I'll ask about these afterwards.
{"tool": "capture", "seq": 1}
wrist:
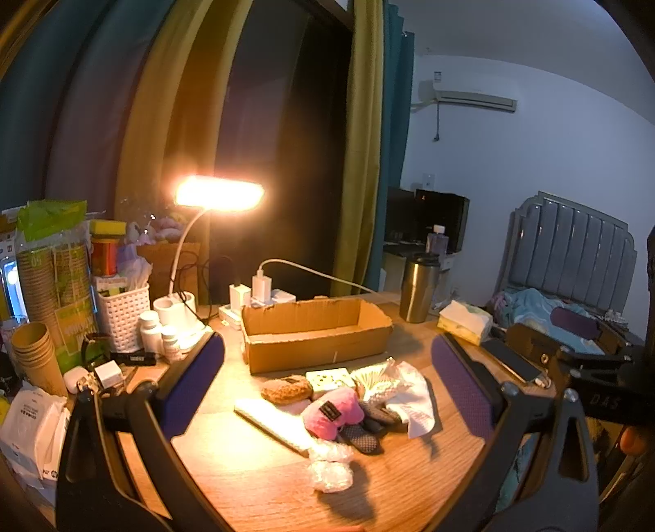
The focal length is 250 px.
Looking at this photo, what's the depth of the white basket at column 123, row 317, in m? 0.304 m
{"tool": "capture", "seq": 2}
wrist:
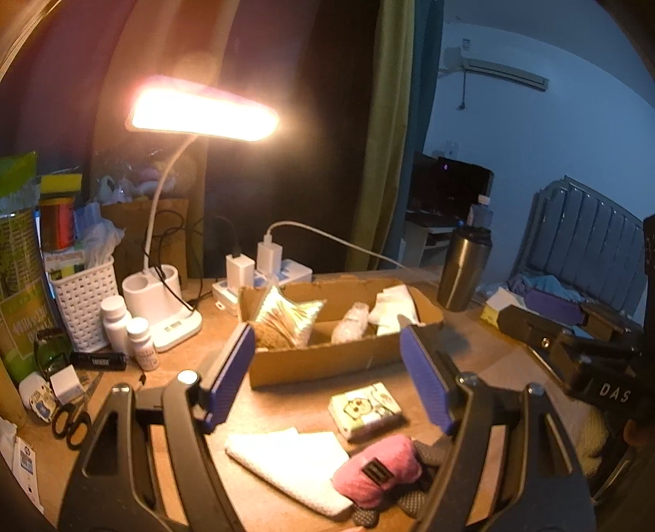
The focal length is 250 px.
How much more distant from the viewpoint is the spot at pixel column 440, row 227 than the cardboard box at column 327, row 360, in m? 0.977 m
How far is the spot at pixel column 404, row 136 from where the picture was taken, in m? 0.940 m
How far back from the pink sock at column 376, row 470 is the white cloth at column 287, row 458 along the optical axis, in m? 0.026 m
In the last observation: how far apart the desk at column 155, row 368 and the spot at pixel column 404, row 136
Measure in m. 1.119 m
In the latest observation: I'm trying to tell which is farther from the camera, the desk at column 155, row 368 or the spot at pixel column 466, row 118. The spot at pixel column 466, row 118
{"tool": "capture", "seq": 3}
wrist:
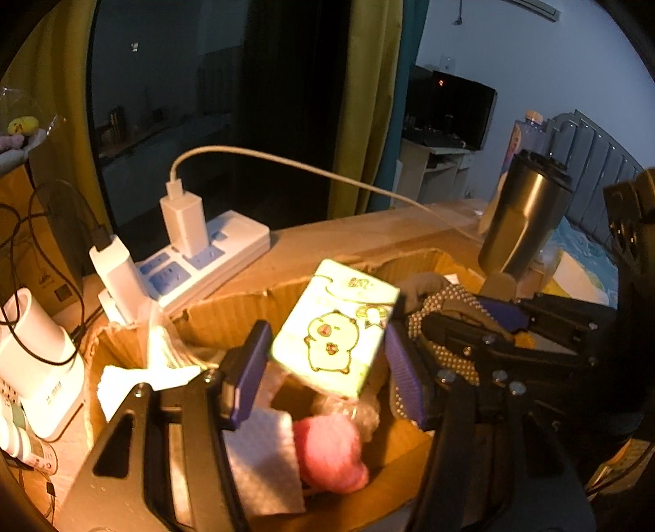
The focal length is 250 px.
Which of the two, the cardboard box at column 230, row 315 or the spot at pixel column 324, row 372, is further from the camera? The cardboard box at column 230, row 315
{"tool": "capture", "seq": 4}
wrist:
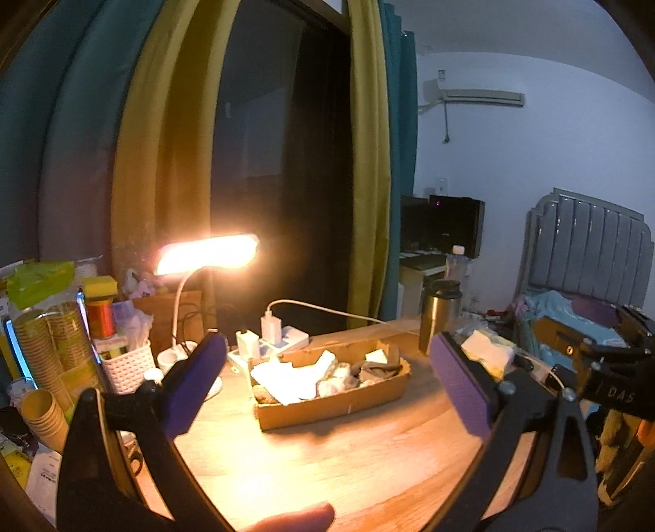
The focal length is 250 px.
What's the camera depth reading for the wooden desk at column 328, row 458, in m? 0.276 m
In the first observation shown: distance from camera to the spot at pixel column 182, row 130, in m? 0.502 m
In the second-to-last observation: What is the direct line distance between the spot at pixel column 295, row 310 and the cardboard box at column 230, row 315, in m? 0.046 m
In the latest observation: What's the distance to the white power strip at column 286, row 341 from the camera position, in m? 0.550 m
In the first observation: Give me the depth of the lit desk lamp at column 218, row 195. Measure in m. 0.304 m
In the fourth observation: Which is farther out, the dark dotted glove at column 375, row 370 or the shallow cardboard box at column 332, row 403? The dark dotted glove
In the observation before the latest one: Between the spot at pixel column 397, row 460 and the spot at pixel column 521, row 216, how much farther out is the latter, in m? 0.088 m
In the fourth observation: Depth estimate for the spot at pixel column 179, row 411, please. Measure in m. 0.065 m
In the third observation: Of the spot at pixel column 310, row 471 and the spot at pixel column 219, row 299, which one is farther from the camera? The spot at pixel column 219, row 299
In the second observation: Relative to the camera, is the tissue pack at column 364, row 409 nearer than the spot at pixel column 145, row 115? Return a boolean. False
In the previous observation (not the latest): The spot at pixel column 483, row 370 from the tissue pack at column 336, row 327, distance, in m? 0.075 m
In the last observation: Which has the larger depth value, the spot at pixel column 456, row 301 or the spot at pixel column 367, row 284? The spot at pixel column 367, row 284
